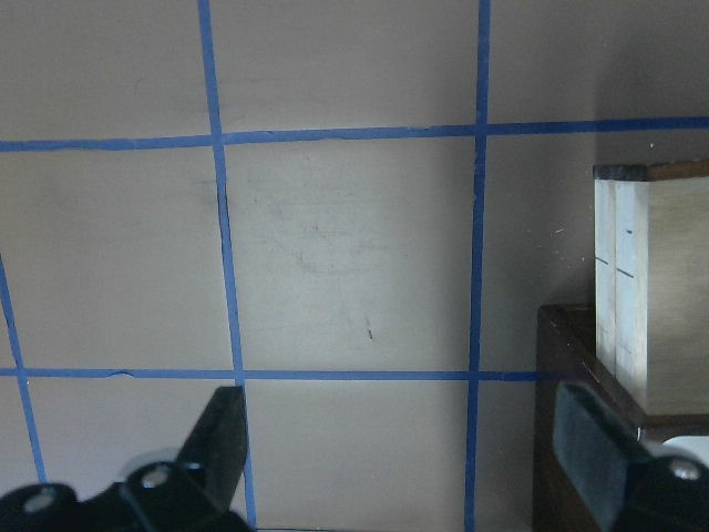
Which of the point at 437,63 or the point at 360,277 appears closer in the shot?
the point at 437,63

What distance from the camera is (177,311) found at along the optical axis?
20.48 inches

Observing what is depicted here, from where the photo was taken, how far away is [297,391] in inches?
20.97

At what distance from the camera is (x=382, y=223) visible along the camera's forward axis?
0.48m

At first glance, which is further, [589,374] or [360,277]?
[360,277]

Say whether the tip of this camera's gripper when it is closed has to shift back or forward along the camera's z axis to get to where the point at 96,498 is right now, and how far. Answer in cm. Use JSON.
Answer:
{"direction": "back", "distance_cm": 5.7}

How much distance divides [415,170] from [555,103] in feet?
0.43

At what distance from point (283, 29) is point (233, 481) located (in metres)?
0.41

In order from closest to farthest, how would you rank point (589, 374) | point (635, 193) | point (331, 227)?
point (635, 193) < point (589, 374) < point (331, 227)

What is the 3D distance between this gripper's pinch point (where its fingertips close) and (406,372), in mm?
367

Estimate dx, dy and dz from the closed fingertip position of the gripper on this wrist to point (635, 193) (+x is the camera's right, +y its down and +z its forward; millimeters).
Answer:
(144, -80, 138)

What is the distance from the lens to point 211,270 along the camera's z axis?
19.95 inches

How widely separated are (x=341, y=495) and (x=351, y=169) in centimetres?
34.8

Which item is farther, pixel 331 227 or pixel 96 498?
pixel 331 227

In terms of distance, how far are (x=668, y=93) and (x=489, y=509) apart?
0.44 meters

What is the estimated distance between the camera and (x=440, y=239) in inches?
19.03

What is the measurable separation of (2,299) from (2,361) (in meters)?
0.07

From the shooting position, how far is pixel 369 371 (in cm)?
52.1

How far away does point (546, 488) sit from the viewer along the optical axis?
48.8cm

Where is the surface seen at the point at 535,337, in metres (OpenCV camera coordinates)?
(0.166, 0.070, 0.499)

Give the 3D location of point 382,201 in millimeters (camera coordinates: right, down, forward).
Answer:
(18, -59, 478)

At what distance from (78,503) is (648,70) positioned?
0.49 meters

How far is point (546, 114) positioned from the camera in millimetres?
450

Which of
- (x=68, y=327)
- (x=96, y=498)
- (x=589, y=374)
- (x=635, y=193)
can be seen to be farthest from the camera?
(x=68, y=327)

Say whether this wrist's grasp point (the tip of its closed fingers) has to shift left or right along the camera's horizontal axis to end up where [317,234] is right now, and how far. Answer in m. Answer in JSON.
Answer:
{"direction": "left", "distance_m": 0.055}

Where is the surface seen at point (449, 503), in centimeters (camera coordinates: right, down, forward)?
(9.1, 25.5, 55.2)

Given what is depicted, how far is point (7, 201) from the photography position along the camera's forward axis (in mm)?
503
